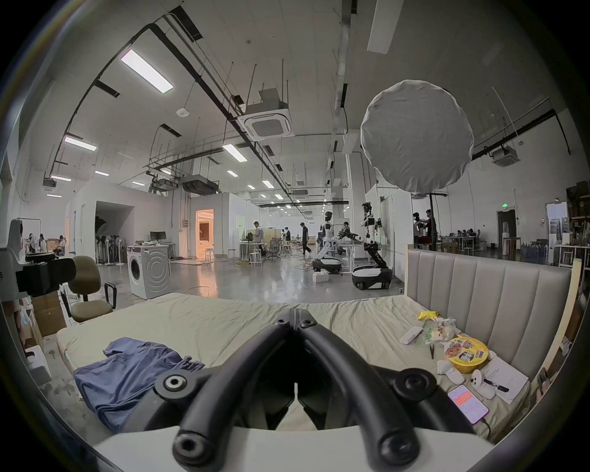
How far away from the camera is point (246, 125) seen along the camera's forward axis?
121.30 inches

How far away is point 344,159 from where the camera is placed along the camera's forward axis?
7010mm

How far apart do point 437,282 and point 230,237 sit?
739.2cm

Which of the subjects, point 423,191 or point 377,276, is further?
point 377,276

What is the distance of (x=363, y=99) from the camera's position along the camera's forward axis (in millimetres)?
4097

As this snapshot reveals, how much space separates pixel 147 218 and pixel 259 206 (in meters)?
5.233

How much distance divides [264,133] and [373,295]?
3.869 m

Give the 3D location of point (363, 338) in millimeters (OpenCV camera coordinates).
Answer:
(310, 465, 663)

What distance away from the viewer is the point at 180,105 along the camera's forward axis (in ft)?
12.410

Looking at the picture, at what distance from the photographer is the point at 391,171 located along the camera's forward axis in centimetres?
113.0

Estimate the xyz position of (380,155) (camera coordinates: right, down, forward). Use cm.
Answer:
(62.7, -59.6, 109.4)

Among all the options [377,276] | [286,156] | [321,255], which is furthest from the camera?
[286,156]

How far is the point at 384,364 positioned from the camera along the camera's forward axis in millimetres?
461

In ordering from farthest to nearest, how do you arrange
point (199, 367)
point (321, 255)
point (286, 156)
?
point (286, 156) > point (321, 255) > point (199, 367)

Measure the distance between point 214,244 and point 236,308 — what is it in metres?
6.900

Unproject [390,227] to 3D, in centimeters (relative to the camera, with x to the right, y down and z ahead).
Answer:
(213.1, -19.9, 353.2)

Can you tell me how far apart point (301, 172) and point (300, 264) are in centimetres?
504.8

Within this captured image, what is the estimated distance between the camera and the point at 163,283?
2307mm

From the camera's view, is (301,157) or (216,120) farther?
(301,157)

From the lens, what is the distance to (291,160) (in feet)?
27.507

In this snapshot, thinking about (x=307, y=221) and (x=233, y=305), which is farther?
(x=307, y=221)

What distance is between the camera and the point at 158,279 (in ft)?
7.268

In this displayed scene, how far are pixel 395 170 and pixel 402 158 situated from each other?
0.390 ft
